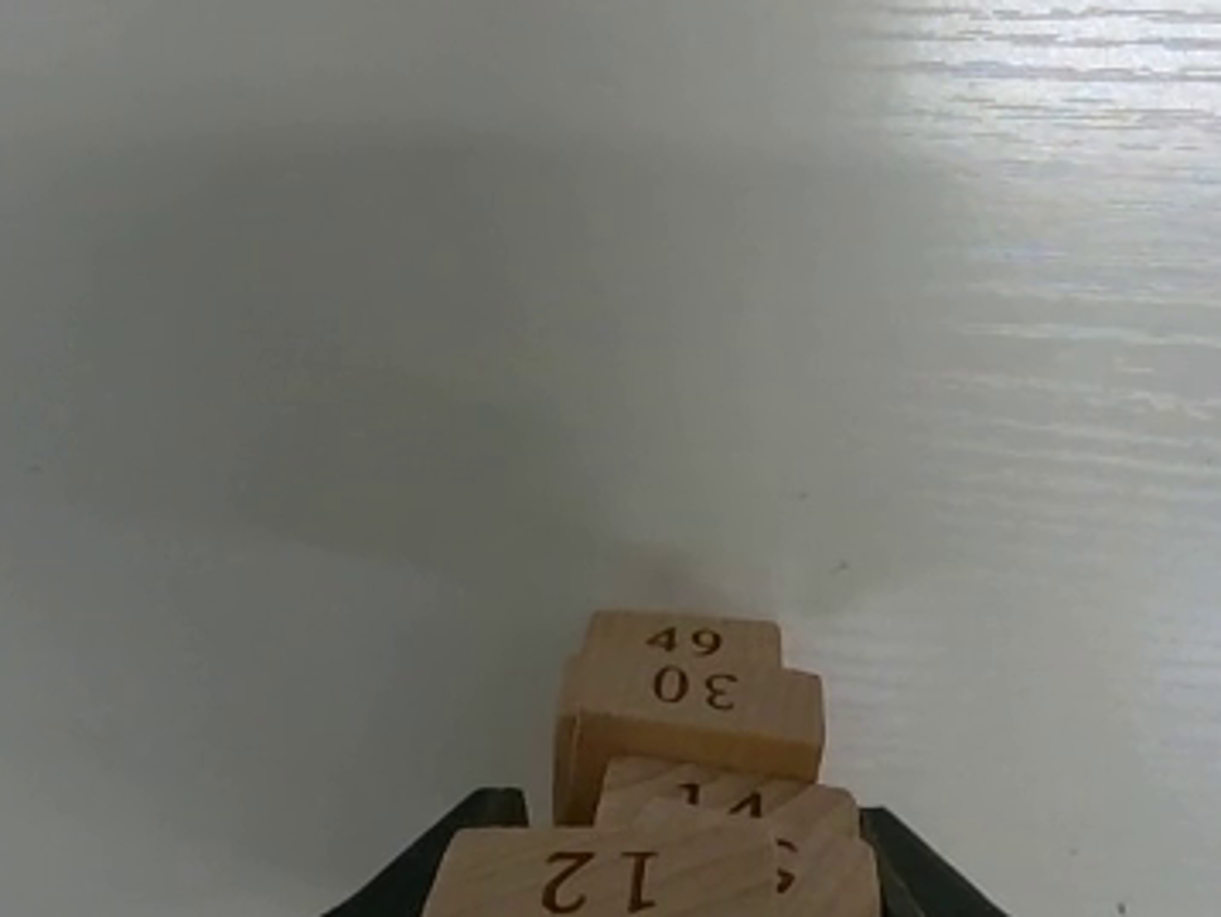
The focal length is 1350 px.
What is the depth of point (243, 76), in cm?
14.8
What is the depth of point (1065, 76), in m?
0.144
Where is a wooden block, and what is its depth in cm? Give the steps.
Location: (755, 720)
Edges: (567, 739), (823, 739)
Span in pixels = 823 − 567 = 256 px
Real span ≈ 2.5 cm
Depth = focal length × real span / span in pixels = 1350 × 2.5 / 256 = 13.2 cm
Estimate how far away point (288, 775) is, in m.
0.189
